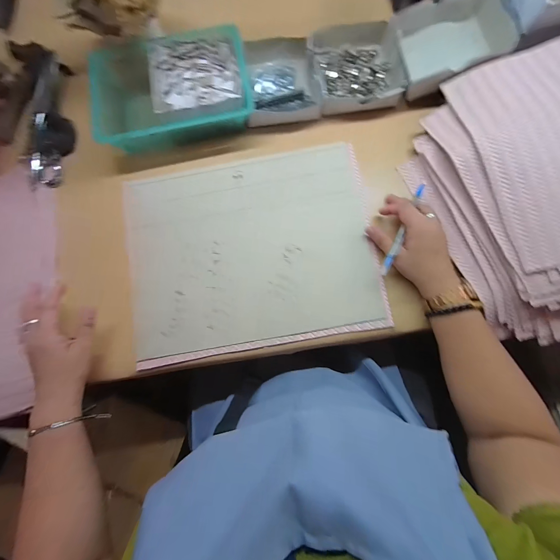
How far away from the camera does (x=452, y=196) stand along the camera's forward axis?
0.376 m

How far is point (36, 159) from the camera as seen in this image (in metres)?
0.423

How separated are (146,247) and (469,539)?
459 millimetres

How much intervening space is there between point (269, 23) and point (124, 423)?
892mm

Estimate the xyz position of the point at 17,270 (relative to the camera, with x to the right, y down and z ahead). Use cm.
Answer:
(-52.7, -1.9, 50.9)

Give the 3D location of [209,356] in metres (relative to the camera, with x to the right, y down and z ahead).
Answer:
(-0.102, 0.111, 0.368)

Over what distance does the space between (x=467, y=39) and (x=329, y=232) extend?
37.9cm

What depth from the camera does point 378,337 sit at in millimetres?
364

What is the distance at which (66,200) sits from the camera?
0.432m

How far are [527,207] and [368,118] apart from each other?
10.70 inches

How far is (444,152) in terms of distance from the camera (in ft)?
1.246

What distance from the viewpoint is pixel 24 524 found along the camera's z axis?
26.9cm

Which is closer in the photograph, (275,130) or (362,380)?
(362,380)

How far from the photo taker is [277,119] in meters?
0.432

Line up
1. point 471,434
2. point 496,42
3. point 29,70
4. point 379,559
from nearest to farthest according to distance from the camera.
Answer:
point 379,559
point 471,434
point 496,42
point 29,70

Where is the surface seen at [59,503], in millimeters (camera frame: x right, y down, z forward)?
(-247, 250, 283)

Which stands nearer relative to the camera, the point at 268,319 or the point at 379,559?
the point at 379,559

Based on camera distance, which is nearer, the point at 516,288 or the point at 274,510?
the point at 274,510

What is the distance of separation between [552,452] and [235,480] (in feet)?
1.029

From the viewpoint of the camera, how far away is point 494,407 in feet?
0.965

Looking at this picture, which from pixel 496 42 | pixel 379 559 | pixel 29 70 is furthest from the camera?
pixel 29 70

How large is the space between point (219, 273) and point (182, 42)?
372mm

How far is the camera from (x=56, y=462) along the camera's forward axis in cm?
29.3
